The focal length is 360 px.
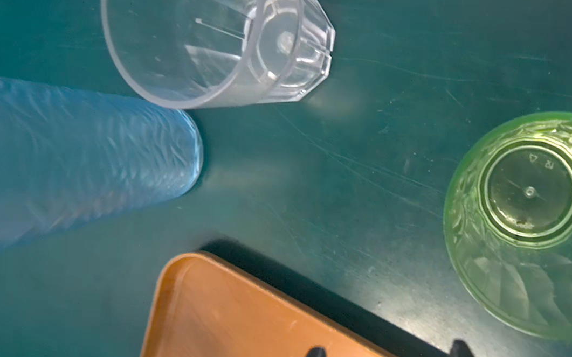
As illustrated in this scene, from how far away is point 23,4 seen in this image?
14.30 inches

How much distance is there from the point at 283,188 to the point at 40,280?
26.3cm

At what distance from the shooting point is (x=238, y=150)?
0.27 metres

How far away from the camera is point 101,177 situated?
0.22 metres

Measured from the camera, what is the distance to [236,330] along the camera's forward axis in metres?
0.28

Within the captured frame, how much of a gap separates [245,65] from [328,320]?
15.5 centimetres

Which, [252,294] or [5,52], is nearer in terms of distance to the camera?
[252,294]

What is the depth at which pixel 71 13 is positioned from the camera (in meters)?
0.34

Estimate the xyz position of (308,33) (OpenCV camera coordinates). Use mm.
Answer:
(13, -69, 184)

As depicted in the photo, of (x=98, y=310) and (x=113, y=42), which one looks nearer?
(x=113, y=42)

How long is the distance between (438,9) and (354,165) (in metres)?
0.10

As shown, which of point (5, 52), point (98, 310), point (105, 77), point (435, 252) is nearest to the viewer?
point (435, 252)

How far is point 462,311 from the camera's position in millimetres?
195

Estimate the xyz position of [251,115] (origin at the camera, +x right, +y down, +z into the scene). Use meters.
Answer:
(-0.020, -0.041, 0.256)

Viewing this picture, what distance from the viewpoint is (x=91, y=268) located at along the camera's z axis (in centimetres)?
35.6

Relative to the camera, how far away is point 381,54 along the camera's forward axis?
0.20 m

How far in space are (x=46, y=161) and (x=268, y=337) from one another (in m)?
0.16

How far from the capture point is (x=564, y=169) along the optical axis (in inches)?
6.10

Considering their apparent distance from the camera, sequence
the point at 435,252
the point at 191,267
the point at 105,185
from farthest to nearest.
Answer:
1. the point at 191,267
2. the point at 105,185
3. the point at 435,252

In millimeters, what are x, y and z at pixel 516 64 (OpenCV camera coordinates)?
(120, -56, 166)

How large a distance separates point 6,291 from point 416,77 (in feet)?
1.38

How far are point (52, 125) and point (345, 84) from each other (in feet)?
0.47

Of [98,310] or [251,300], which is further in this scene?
[98,310]
